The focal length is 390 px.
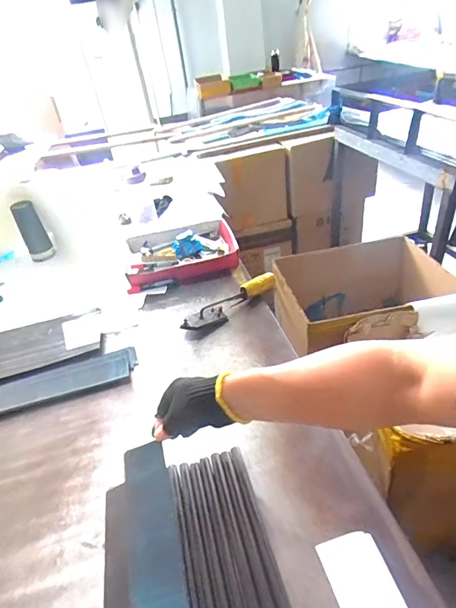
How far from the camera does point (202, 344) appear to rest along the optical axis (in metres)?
0.85

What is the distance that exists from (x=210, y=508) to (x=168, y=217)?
1127 mm

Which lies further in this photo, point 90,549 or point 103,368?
point 103,368

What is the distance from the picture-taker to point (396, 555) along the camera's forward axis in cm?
46.9

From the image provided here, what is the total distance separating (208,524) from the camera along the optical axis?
20.59 inches

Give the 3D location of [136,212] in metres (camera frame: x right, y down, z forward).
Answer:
(-0.306, -0.305, 1.304)

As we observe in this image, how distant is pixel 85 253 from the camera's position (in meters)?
1.26

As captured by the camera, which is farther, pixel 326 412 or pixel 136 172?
pixel 136 172

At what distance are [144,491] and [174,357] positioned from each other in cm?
33.8

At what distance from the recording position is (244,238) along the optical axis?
2143 mm

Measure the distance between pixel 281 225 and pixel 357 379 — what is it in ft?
5.71

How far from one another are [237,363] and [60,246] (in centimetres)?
84.7

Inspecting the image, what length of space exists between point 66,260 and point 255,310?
2.254 ft

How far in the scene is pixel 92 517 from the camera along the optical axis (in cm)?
56.5

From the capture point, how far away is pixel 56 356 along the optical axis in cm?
83.8

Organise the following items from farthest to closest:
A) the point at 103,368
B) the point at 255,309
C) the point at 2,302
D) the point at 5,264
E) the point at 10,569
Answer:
the point at 5,264
the point at 2,302
the point at 255,309
the point at 103,368
the point at 10,569

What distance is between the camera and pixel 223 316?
2.938 feet

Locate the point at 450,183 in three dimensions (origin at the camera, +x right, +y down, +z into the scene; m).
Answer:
(0.733, -0.396, 1.286)

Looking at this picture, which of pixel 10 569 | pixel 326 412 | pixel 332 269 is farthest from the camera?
pixel 332 269

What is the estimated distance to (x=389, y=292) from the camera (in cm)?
168.0

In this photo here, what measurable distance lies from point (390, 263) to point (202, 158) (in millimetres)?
1056

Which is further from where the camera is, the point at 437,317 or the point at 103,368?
the point at 437,317

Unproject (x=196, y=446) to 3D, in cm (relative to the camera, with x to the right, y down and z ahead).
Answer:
(-5.1, 23.1, 63.5)
